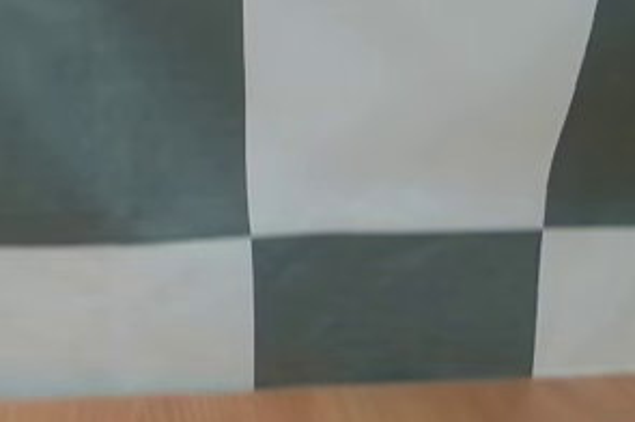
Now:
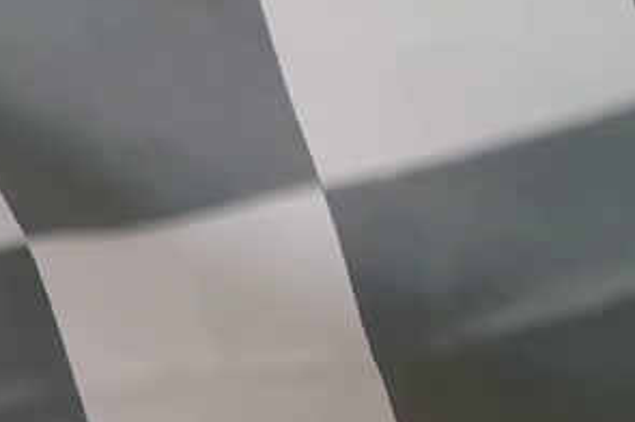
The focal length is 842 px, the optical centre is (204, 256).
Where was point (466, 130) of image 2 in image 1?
out of view
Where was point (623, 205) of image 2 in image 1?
out of view
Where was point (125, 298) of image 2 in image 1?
out of view
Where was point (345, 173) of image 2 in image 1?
out of view
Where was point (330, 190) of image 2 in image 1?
out of view
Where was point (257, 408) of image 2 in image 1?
out of view
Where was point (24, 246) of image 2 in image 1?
out of view
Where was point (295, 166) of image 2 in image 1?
out of view
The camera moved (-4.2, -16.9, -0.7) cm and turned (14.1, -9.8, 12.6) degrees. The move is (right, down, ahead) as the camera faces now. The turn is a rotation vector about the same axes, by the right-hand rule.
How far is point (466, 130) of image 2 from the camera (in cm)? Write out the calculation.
Match in image 1: out of view, so can't triangulate
Depth ≈ 35.7 cm
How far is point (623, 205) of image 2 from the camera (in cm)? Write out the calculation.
Match in image 1: out of view, so can't triangulate
Depth ≈ 34.9 cm
